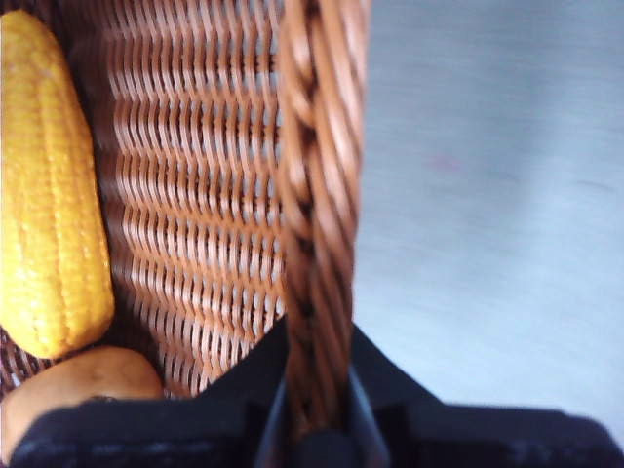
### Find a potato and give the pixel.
[73, 389]

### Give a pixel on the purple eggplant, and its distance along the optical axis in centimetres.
I'd need a view that shows the purple eggplant, and this one doesn't.

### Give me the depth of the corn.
Roughly 17.6 cm from the viewpoint.

